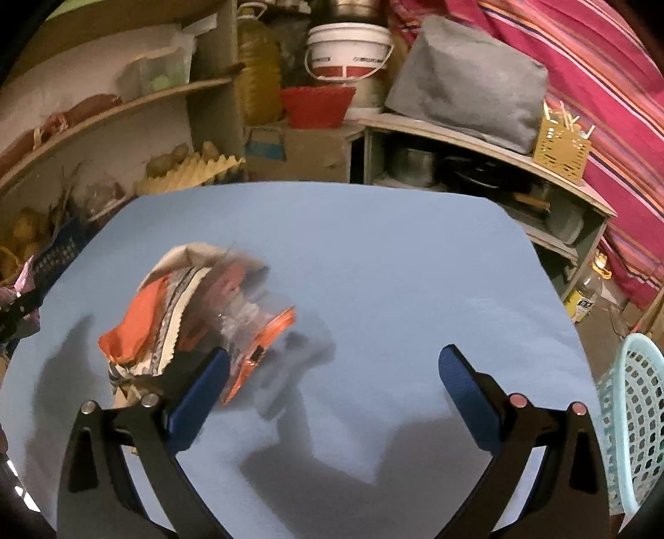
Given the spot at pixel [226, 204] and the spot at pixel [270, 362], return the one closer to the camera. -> the spot at pixel [270, 362]
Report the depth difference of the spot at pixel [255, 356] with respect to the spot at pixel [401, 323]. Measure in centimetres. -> approximately -7.0 cm
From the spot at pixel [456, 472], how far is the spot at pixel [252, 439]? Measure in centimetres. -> approximately 13.1 cm
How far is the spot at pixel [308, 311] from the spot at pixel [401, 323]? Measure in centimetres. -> approximately 7.6 cm
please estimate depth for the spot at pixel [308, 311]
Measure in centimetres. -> approximately 20.7 cm
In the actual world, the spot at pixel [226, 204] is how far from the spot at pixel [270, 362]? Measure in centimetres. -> approximately 25.9 cm
